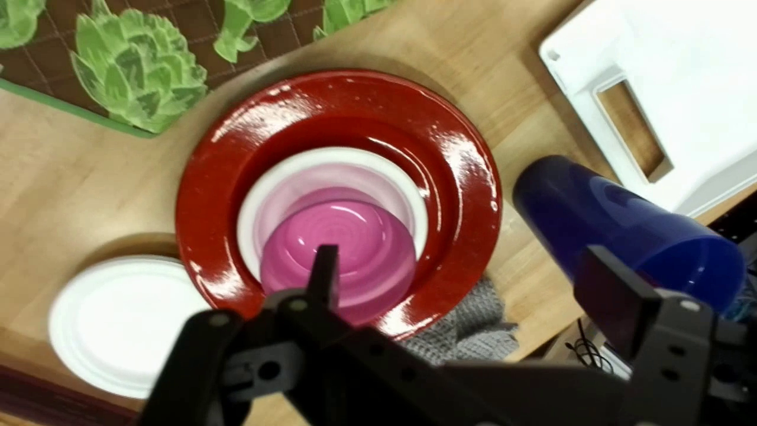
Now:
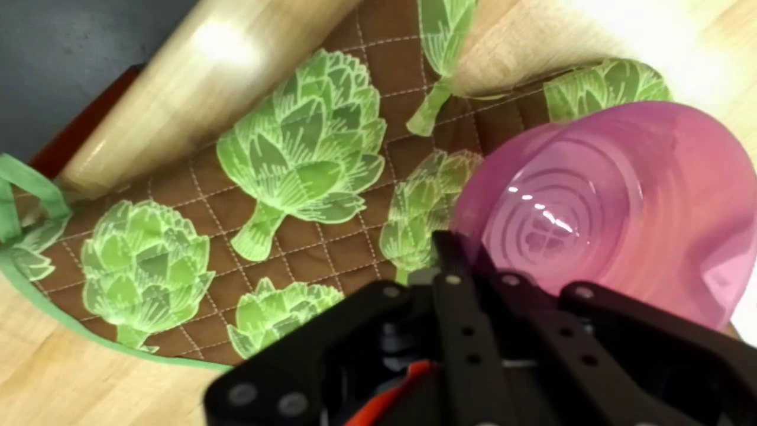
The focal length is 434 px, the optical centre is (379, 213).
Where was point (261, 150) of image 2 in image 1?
out of view
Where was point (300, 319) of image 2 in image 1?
[142, 57]
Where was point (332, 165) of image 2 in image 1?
out of view
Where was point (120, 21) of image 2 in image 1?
out of view
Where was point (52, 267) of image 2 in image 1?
out of view
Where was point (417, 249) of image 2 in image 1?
out of view
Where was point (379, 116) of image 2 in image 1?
out of view
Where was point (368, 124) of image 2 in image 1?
out of view
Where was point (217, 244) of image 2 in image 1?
out of view
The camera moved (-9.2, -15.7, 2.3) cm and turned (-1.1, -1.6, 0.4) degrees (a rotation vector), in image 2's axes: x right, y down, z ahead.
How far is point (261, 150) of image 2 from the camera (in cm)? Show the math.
In image 1: out of view, so can't triangulate
Depth ≈ 18.8 cm
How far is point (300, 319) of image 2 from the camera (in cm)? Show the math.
In image 1: (142, 57)
Lens distortion: small
Without the rotation = (142, 57) rotated by (1.1, 1.6, -0.4) degrees = (155, 52)
Parallax in y = 52 - 319 = -267 px
Pixels from centre = 52 - 213 = -161 px
Depth = (focal length · move down - pixels from centre · move ahead) / parallax = (434 · (-15.7) - (-161) · 2.3) / (-267) = (-6813.8 - (-370.3)) / (-267) = -6443.5 / (-267) = 24.1 cm
